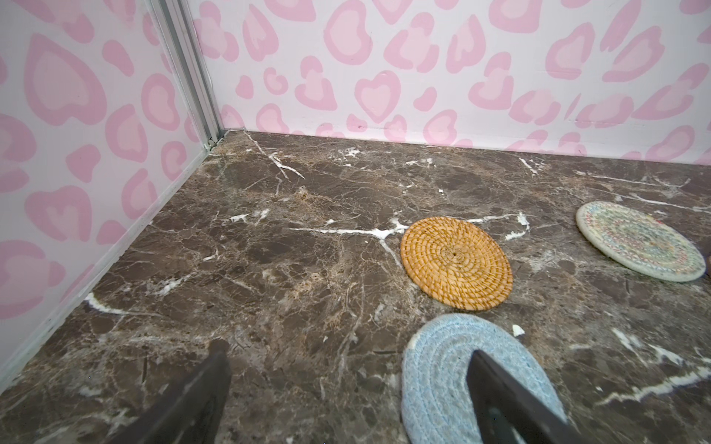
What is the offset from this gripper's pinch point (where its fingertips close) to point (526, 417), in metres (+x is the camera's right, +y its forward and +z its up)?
(0.048, -0.030, 0.003)

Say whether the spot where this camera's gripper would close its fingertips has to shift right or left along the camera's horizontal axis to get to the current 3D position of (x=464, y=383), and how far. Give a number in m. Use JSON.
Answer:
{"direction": "right", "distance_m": 0.083}

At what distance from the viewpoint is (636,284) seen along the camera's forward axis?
0.236m

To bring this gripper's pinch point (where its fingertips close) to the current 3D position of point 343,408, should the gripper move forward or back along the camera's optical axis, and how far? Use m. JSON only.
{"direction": "forward", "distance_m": 0.072}

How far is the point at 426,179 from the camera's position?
0.345 meters

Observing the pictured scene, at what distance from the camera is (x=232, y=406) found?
16.5 cm

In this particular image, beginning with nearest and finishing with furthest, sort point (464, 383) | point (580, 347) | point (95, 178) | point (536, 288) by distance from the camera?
point (464, 383) → point (580, 347) → point (536, 288) → point (95, 178)

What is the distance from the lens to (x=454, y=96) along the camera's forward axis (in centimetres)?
39.7

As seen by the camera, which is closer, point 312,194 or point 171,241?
point 171,241

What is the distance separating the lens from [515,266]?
0.247 meters

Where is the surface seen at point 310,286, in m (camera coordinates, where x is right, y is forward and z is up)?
(-0.032, 0.227, -0.055)

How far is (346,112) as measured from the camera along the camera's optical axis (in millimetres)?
428

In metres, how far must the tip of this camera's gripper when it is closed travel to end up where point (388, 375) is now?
0.106

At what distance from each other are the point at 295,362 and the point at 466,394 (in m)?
0.120

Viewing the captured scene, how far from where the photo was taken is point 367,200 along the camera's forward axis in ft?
1.020

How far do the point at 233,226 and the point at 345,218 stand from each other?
124mm

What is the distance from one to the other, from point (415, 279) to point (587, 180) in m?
0.325

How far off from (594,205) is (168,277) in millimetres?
480

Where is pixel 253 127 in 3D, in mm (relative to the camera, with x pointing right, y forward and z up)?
(-171, 460, 162)

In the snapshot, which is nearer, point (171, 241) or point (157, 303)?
point (157, 303)

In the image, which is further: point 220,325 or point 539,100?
point 539,100

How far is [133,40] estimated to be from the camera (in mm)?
310

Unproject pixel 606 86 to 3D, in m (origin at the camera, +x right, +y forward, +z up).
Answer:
(0.388, 0.370, 0.188)

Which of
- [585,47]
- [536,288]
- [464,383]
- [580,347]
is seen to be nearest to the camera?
[464,383]

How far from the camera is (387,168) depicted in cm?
36.2

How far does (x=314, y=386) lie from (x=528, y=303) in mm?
194
